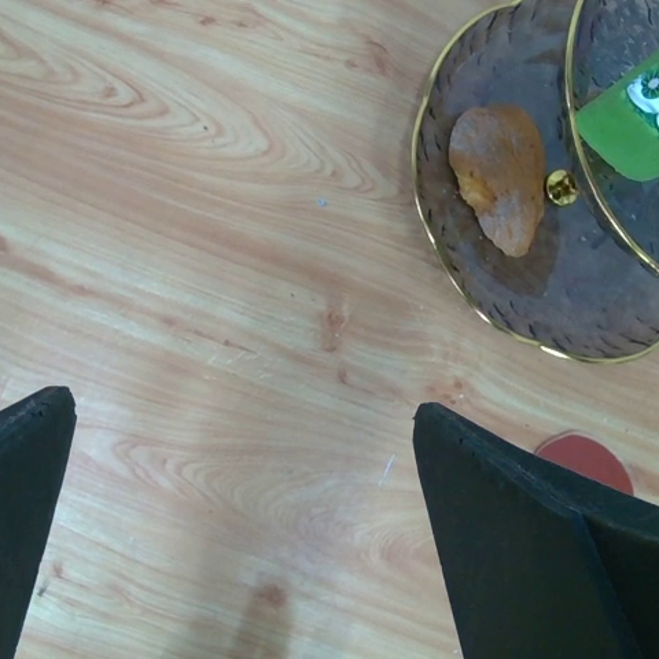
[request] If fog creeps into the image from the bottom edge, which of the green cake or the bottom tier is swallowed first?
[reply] the bottom tier
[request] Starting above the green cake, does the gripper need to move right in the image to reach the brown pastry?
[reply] no
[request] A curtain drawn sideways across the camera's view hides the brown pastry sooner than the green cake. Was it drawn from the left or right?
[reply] left
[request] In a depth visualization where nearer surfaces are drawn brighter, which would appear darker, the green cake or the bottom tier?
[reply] the bottom tier
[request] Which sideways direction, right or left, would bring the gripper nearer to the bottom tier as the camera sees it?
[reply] right
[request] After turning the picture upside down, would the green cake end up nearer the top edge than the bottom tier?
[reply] no
